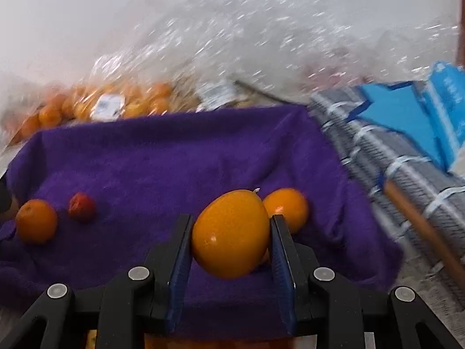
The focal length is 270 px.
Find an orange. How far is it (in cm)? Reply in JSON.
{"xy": [232, 232], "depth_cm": 10.2}
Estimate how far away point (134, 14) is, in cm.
37.7
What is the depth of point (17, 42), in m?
0.39
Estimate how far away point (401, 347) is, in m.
0.04
